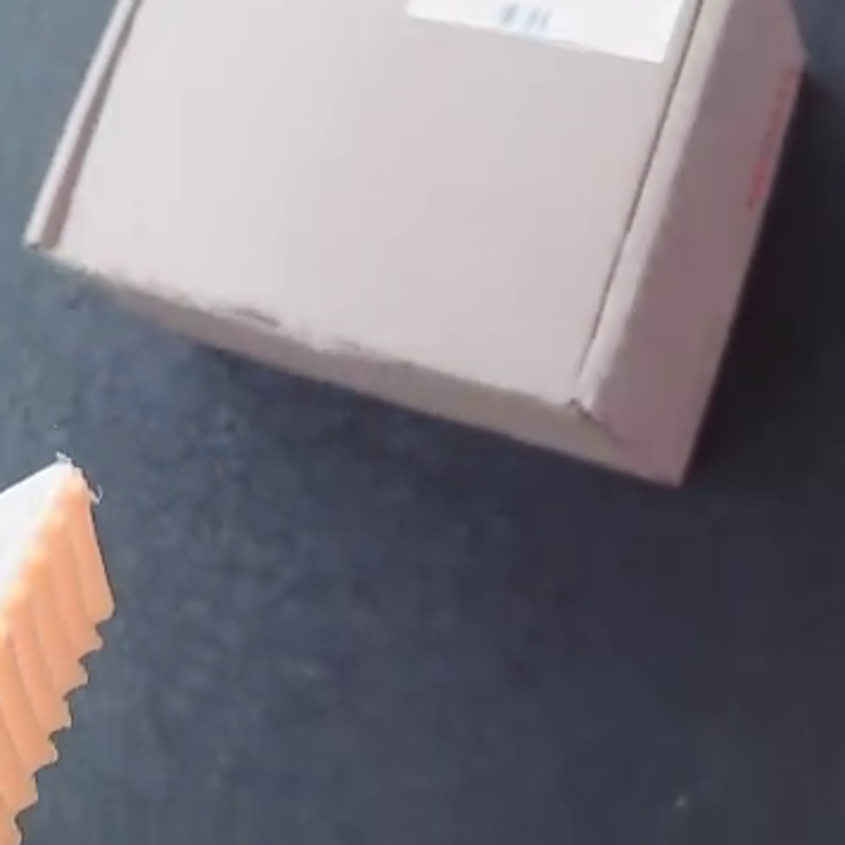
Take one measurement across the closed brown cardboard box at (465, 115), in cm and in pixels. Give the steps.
Real size ≈ 19.4 cm
Opposite edges: (115, 10), (765, 206)
Apparent size = √((765 − 115)² + (206 − 10)²) = 679 px
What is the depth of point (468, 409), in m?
0.340
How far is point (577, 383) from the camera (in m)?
0.277
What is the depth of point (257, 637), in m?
0.378
